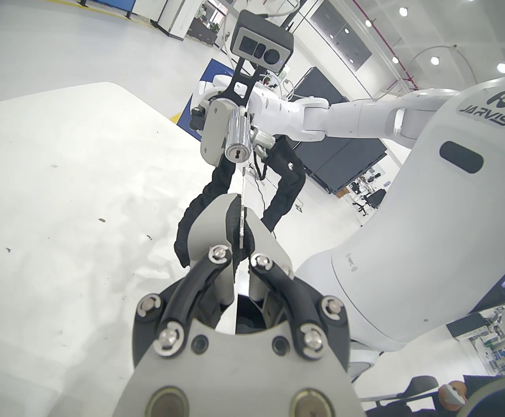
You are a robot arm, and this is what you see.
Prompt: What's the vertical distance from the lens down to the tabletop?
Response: 31.0 cm.

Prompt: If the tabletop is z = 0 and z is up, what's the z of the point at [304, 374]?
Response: 26.6 cm.

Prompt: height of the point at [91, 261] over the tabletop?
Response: 0.0 cm.

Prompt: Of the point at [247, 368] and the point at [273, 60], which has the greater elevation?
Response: The point at [273, 60].

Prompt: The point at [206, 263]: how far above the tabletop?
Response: 24.6 cm.

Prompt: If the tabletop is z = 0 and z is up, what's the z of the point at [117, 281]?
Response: 0.0 cm.

